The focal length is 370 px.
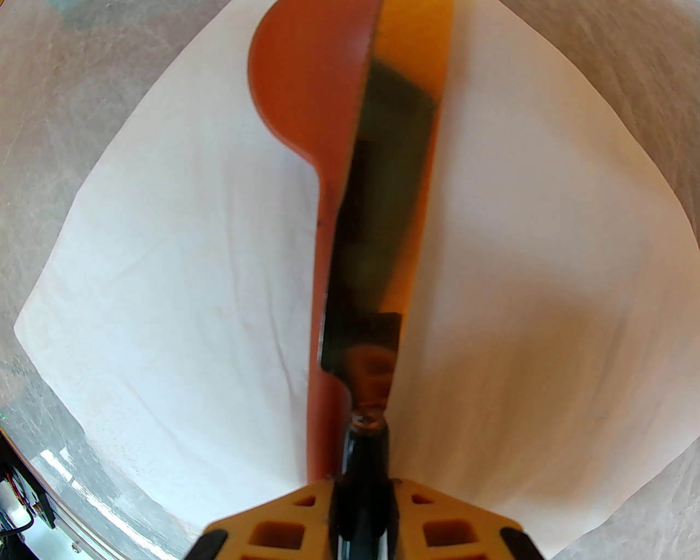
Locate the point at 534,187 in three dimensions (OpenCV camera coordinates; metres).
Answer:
(0.039, -0.025, 0.071)

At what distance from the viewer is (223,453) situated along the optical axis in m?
0.103

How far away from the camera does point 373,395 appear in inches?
2.95

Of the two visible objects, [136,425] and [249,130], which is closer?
[249,130]

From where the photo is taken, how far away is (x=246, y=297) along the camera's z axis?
0.293ft

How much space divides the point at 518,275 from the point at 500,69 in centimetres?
4.9

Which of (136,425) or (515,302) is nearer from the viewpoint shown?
(515,302)

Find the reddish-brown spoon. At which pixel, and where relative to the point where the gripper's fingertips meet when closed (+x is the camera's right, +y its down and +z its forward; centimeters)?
(307,82), offset (-1.2, -9.4, -2.4)

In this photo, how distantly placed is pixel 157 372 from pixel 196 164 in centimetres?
6.4

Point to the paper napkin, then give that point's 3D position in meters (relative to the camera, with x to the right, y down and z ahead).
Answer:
[547, 274], at (0.043, -0.006, 0.074)

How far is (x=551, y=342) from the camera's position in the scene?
77 millimetres

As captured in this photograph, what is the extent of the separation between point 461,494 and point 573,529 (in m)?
0.049

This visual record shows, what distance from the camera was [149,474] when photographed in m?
0.116

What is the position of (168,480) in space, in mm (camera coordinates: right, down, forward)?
(-72, 69, 114)

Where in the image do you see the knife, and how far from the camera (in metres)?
(383, 217), 0.068 metres

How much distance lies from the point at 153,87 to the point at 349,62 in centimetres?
6.6

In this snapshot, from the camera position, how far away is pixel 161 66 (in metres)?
0.081

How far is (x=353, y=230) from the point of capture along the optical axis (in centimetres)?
6.8

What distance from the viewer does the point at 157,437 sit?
109 mm

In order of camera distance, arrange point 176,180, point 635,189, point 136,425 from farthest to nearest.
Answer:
point 136,425
point 176,180
point 635,189
